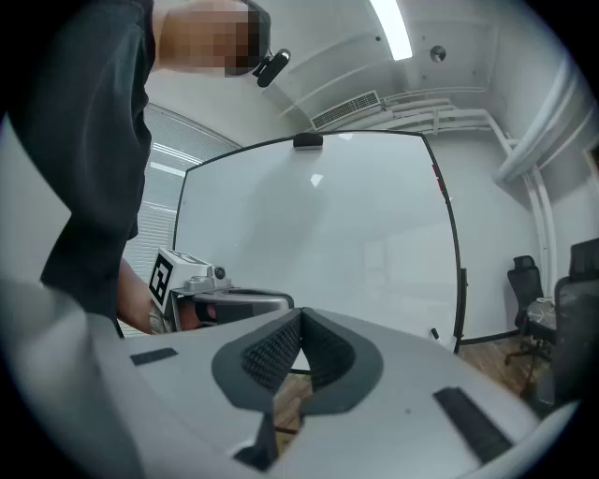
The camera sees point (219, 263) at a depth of 51.7 cm.
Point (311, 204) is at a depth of 47.8 cm.
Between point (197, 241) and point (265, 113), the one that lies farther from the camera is point (265, 113).
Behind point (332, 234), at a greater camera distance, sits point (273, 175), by 7.0 cm.
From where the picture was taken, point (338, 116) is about 139.5 cm away.
